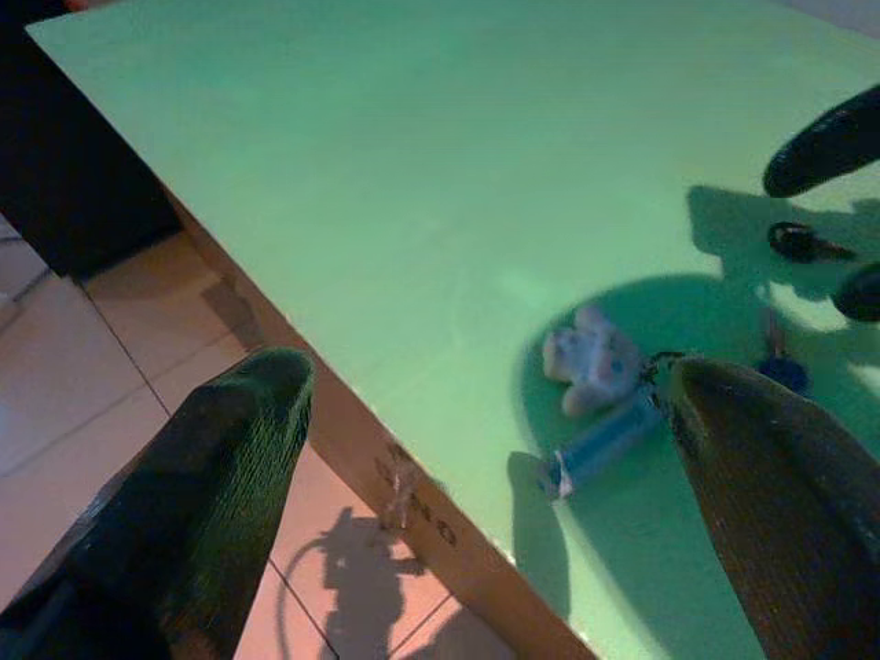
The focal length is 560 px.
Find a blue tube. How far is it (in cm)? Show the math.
Pixel: (609, 439)
Edge pixels: (542, 489), (654, 404)
Size in the image = sqrt((654 - 542)^2 + (489 - 404)^2) = 141 px
True size ≈ 5.5 cm
Distance from the camera = focal length * true size / size in the image = 560 * 5.5 / 141 = 21.8 cm
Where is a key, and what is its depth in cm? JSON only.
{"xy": [777, 365], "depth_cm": 23.9}
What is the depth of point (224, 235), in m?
0.273
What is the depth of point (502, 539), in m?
0.194
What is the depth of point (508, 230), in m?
0.285
